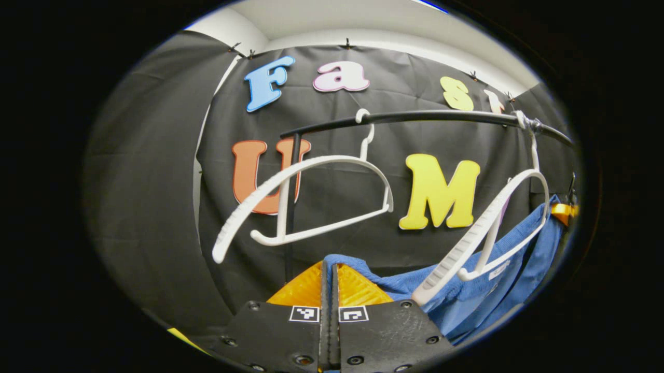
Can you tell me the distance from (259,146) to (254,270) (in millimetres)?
534

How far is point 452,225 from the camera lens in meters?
0.480

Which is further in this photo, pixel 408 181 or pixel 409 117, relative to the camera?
pixel 408 181

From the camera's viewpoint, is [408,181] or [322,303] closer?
[322,303]

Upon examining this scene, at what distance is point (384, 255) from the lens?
49.4 centimetres

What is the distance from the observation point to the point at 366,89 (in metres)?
0.513

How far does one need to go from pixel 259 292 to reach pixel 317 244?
40.0cm

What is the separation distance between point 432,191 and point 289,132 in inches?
18.91

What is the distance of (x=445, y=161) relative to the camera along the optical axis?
0.484m

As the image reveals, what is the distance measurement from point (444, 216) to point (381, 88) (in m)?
0.594

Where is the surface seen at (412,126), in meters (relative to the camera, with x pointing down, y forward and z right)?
(-0.253, 0.498, 0.287)

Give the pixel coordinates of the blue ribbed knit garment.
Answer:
(456, 297)

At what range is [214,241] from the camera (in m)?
0.521

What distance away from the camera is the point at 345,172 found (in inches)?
19.96

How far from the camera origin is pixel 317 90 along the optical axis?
0.522 metres

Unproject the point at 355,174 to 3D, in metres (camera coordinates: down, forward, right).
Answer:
(-0.053, 0.506, 0.073)

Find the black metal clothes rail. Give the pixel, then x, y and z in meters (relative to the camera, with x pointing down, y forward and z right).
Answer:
(430, 116), at (-0.104, 0.163, 0.125)

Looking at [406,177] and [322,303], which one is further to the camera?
[406,177]

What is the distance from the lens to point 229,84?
52.2cm

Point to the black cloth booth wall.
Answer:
(150,181)
